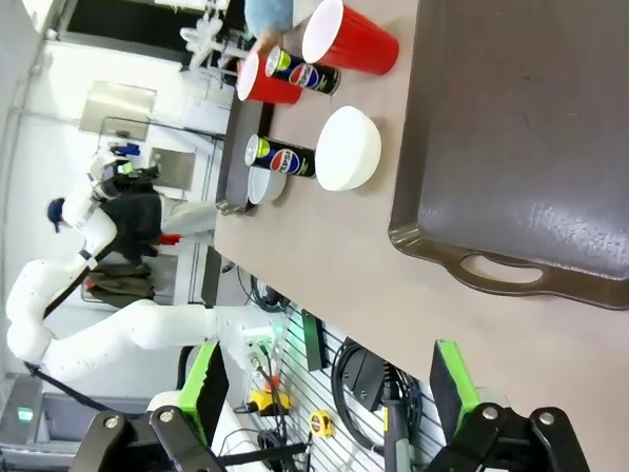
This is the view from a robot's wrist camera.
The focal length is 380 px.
Query: What's the depth of the spot at pixel (160, 40) in this frame?
(a) 0.48 meters
(b) 0.96 meters
(c) 1.91 meters
(d) 3.82 meters
Result: (d) 3.82 meters
Query: What depth would a depth sensor at the camera report for the spot at pixel (317, 20)?
(a) 0.47 meters
(b) 0.30 meters
Result: (a) 0.47 meters
Query: The spot at pixel (624, 79) or the spot at pixel (193, 257): which one is nearer the camera?
(a) the spot at pixel (624, 79)
(b) the spot at pixel (193, 257)
Result: (a) the spot at pixel (624, 79)
Query: The spot at pixel (65, 405) or the spot at pixel (237, 345), which one's closer?
(a) the spot at pixel (237, 345)
(b) the spot at pixel (65, 405)
Result: (a) the spot at pixel (237, 345)
